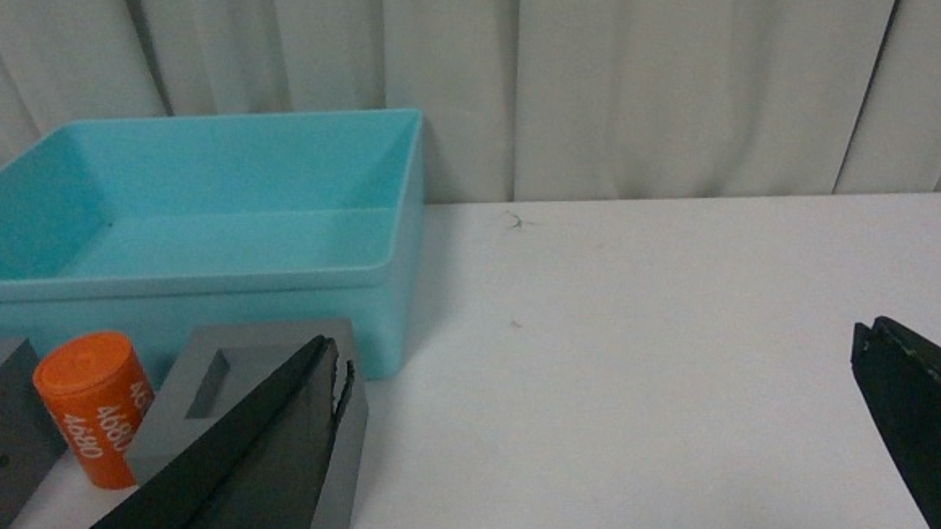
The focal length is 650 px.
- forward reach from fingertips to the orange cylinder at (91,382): 0.16 meters
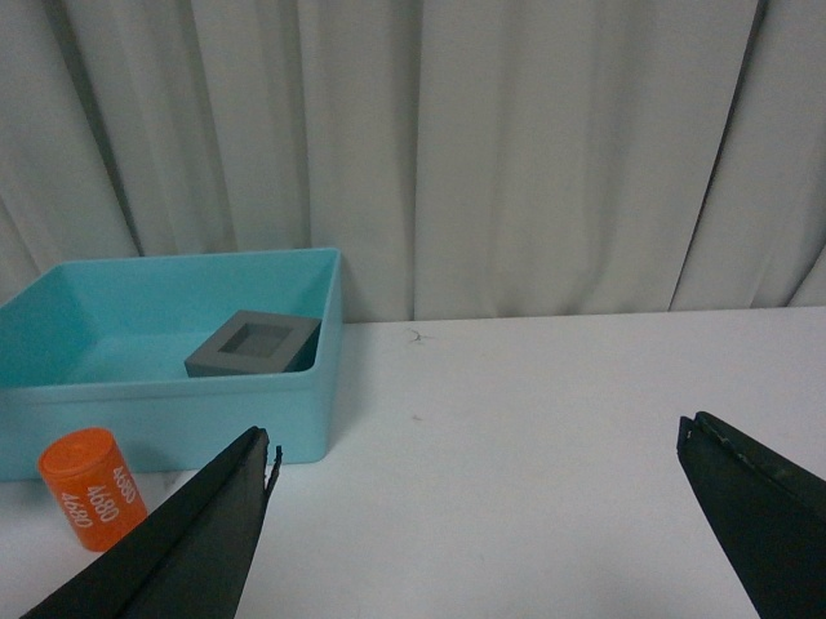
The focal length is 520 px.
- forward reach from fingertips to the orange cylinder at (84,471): 0.16 meters
